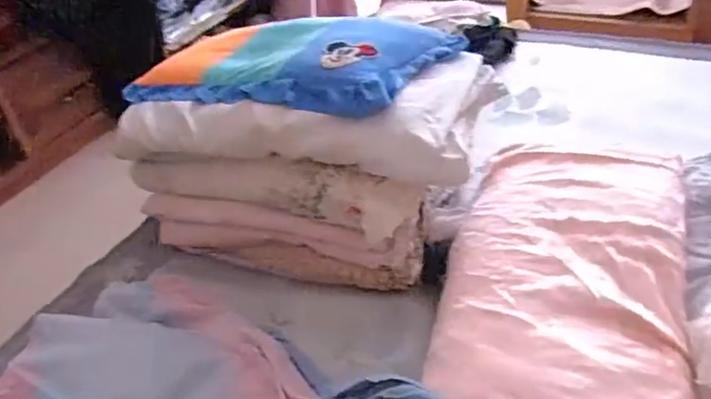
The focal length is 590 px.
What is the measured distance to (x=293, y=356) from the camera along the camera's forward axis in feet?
2.541

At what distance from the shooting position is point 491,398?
2.115ft

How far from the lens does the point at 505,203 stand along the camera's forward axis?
2.848ft

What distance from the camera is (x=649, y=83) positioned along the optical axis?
132.8cm

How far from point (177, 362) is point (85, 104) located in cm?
152.3

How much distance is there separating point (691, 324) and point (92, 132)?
1.931 metres

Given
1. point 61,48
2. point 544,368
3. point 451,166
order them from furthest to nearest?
1. point 61,48
2. point 451,166
3. point 544,368

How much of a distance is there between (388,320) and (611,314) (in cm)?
28.4

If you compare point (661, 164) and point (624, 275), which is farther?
point (661, 164)

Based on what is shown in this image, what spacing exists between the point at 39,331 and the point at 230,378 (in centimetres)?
30.2

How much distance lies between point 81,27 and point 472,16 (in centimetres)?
129.7

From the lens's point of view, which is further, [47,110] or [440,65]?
[47,110]

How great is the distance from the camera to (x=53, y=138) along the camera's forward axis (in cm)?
198.2

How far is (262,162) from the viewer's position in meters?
0.858

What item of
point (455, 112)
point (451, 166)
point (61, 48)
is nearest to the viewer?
point (451, 166)

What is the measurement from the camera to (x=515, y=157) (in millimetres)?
942

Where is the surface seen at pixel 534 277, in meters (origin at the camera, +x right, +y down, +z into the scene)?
(0.225, 0.098, 0.759)

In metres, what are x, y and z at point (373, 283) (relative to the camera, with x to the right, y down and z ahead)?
(0.025, 0.120, 0.854)

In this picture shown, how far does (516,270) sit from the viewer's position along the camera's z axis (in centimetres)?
77.0

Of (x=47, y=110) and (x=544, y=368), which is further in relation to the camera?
(x=47, y=110)

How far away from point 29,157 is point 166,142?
1.345m

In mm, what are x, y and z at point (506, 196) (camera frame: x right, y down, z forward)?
(221, -6, 880)

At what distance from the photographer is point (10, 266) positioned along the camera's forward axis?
1.907 meters
